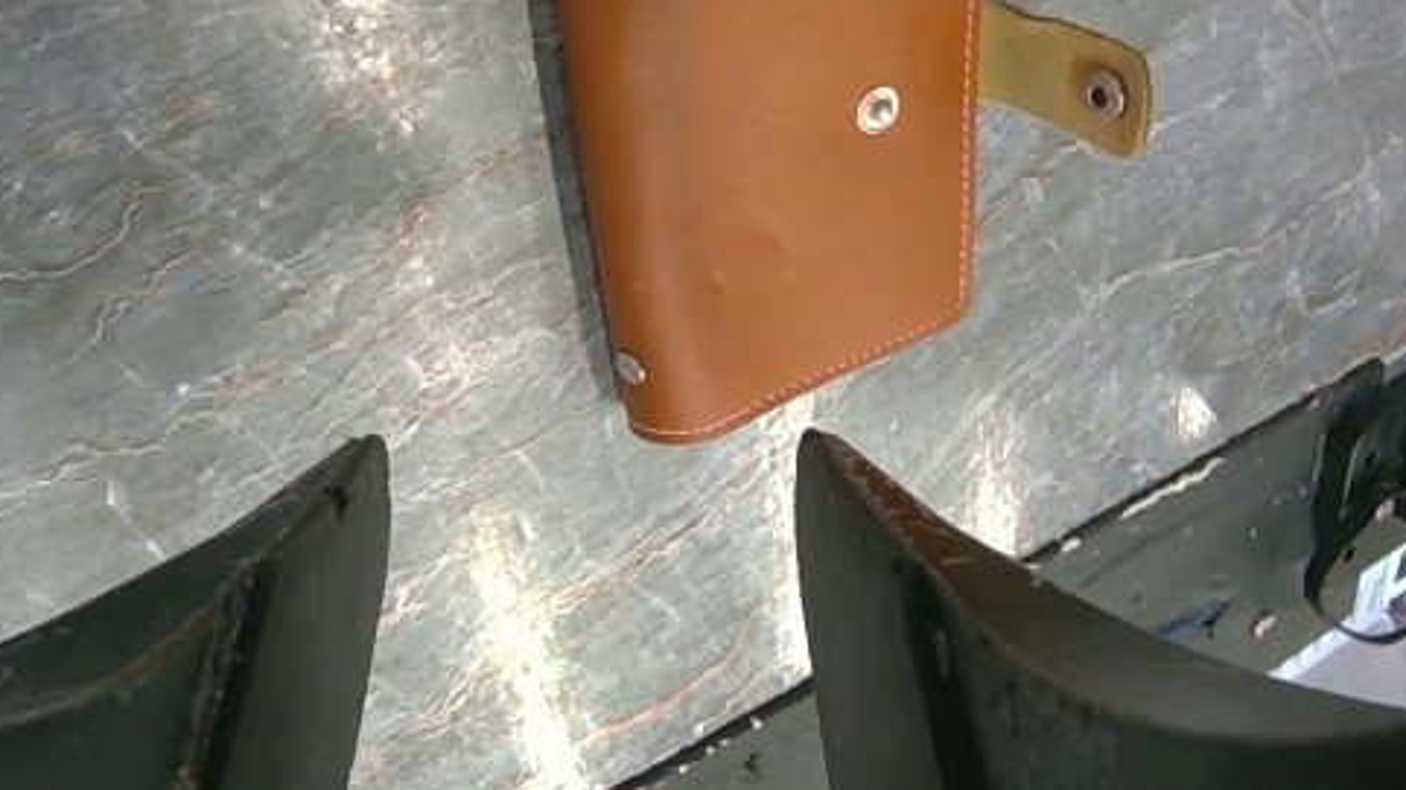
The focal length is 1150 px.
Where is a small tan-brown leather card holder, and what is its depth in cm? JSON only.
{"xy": [780, 97], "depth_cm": 19.2}
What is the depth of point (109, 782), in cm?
6.5
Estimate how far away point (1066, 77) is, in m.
0.202
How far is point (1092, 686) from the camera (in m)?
0.072
